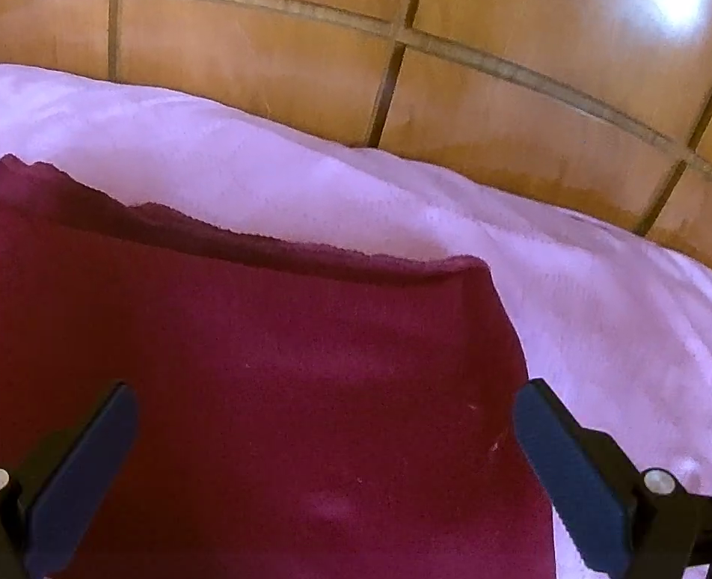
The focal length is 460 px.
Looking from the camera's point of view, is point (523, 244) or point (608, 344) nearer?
point (608, 344)

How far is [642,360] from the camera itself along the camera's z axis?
0.352m

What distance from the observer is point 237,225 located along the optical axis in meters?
0.356

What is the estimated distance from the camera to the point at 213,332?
227 mm

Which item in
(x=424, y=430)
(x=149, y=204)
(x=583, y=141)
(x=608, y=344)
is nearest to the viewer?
(x=424, y=430)

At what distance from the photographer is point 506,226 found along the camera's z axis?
0.436 meters

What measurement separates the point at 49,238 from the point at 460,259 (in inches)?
10.93

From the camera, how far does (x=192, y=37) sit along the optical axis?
0.501 metres

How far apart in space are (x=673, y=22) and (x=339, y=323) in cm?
50.1

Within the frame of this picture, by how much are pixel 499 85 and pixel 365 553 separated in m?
0.485

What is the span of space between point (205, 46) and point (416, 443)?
53.1 centimetres

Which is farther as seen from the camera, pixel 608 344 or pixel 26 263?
pixel 608 344

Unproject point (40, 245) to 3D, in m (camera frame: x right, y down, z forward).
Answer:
(-0.190, -0.024, 0.232)

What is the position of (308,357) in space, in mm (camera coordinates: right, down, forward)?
(-24, 35, 232)

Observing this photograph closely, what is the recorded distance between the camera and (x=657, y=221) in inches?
20.89

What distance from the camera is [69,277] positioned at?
22.4cm

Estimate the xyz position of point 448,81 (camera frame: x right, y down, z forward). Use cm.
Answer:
(11.0, -23.7, 48.5)

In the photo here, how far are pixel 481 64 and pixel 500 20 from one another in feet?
0.190

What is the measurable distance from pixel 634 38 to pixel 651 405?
38.6 cm

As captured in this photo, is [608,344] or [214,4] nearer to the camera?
[608,344]

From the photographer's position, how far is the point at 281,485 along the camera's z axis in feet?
0.597

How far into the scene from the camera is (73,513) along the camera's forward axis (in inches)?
2.78

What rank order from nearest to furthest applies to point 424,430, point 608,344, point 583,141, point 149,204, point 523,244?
point 424,430
point 149,204
point 608,344
point 523,244
point 583,141
